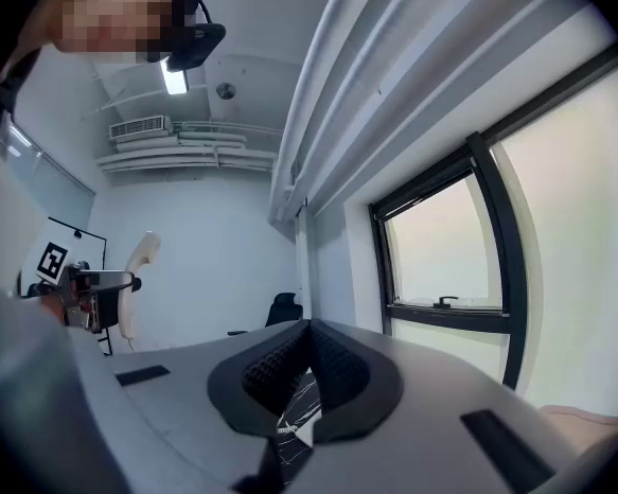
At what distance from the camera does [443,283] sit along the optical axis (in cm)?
80.5

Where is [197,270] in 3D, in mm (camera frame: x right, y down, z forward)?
(-1468, 316, 1874)

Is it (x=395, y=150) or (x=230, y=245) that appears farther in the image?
(x=230, y=245)

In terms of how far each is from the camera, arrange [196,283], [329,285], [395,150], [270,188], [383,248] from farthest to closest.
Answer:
[270,188]
[196,283]
[329,285]
[383,248]
[395,150]

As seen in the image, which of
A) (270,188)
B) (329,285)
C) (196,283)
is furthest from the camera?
(270,188)

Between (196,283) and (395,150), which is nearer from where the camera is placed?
(395,150)

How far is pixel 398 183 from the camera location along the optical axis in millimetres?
1009

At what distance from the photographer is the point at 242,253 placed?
2.093 m

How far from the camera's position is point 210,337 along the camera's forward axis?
175.0 cm

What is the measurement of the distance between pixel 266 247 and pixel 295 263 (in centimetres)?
46.3

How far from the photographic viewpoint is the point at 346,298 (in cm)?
125.6

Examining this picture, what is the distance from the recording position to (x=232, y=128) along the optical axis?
1820 mm

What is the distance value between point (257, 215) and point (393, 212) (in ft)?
5.950

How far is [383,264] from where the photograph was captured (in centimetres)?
123.9

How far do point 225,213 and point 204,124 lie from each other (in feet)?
4.248

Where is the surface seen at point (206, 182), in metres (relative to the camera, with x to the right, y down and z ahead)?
(-1.561, -0.969, 2.108)

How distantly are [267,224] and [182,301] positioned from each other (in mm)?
1577

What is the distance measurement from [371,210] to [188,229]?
229.9 cm

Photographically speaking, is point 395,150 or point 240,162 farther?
point 240,162

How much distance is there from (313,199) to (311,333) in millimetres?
1735

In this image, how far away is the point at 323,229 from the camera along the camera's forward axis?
174.9 centimetres

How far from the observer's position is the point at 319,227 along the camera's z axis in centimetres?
187.0

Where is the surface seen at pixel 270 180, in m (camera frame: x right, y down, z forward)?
(-0.612, -1.058, 2.425)
